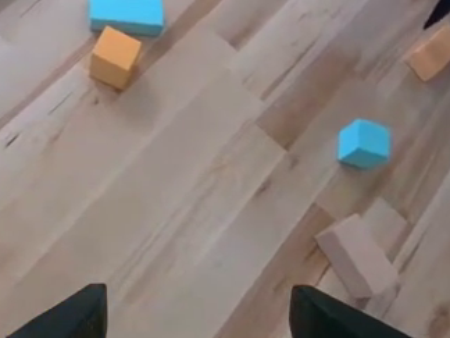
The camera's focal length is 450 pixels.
### Keeping the gripper fixed, which way in the image must the plain tan block at x=364, y=269 be moved to line up with it: left or right?
left

### Quick check: is the orange block at x=117, y=49 left or right of the hand in the frame?
left

### In the camera image, is the teal block at x=129, y=11 up or down from the plain tan block at x=364, y=269?
up

